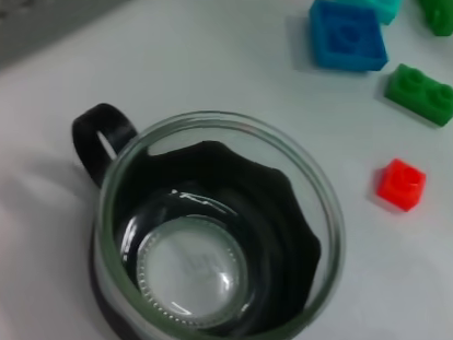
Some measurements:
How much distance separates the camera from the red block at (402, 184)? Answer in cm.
27 centimeters
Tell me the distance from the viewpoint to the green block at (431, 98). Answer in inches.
12 inches
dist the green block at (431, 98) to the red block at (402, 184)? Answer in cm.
5 centimeters
